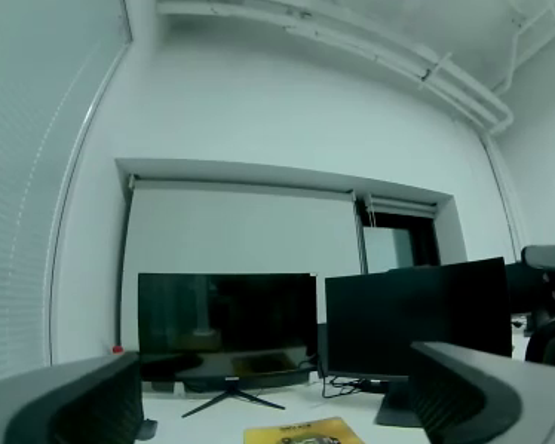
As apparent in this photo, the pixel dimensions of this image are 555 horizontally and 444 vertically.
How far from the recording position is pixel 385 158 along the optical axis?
4.459ft

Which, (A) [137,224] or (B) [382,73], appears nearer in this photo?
(A) [137,224]

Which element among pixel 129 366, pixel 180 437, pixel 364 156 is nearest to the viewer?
pixel 129 366

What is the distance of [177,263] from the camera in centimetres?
98.7

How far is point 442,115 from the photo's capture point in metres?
1.887

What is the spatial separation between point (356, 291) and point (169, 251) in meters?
0.836

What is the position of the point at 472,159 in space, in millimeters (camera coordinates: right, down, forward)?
(1910, -658, 1791)

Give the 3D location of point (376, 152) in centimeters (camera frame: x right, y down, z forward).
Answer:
(62.6, -45.4, 135.5)

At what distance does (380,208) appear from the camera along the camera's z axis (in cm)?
144.1

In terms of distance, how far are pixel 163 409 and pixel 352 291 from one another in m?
0.727

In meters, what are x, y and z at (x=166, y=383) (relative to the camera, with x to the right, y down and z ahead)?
(-0.413, 0.591, 0.654)

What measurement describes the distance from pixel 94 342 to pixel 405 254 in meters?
1.995

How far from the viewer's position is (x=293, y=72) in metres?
1.442

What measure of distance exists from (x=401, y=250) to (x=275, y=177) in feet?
3.767

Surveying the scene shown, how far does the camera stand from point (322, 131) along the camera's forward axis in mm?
1290

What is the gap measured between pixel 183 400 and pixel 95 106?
1186 mm

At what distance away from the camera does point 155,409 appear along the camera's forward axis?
526 mm

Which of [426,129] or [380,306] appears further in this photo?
[426,129]

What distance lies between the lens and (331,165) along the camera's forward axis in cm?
121.0

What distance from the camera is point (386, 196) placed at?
4.787ft

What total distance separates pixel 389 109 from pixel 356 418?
1.942 meters

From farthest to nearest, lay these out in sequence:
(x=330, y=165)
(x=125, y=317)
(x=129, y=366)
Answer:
1. (x=330, y=165)
2. (x=125, y=317)
3. (x=129, y=366)

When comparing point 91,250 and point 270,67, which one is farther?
point 270,67
